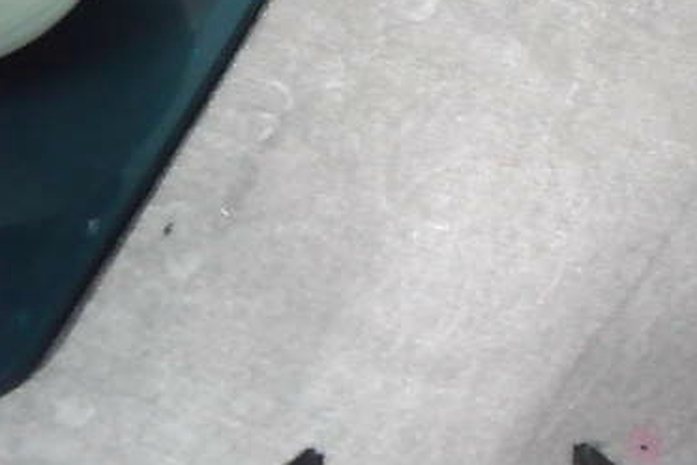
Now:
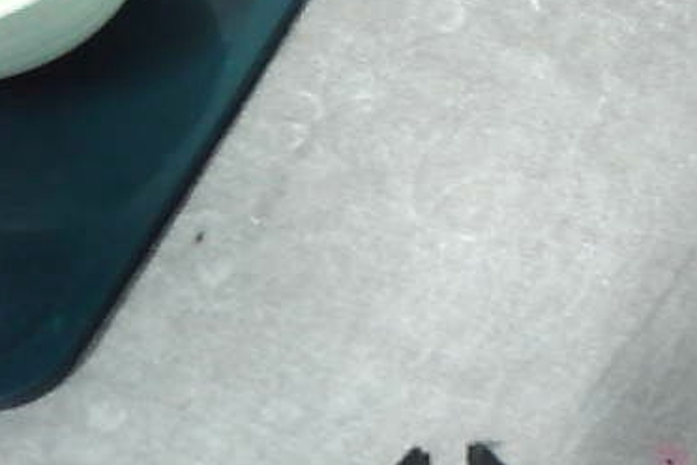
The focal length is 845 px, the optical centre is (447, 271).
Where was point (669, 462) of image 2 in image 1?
[644, 447]
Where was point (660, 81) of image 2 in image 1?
[632, 67]
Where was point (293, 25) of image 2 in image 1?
[261, 13]
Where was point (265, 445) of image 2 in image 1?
[237, 438]
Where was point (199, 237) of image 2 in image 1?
[168, 229]
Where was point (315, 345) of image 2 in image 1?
[287, 337]
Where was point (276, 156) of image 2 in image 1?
[245, 146]
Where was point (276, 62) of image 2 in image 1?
[244, 51]
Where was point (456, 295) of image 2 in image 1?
[429, 284]
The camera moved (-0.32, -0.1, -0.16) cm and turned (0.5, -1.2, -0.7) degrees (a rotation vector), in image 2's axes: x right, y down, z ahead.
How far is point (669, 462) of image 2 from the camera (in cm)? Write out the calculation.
Same point in image 1: (644, 447)
Lens distortion: small
Without the rotation = (644, 447) rotated by (-0.5, 1.2, 0.7) degrees = (661, 458)
Parallax in x = 661 - 669 = -8 px, too small to triangulate
Depth by eye: about 25.1 cm
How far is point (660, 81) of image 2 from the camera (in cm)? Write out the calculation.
Same point in image 1: (632, 67)
Lens distortion: small
Without the rotation = (632, 67) rotated by (-0.5, 1.2, 0.7) degrees = (653, 76)
Parallax in x = 653 - 660 = -7 px, too small to triangulate
Depth by eye: about 29.8 cm
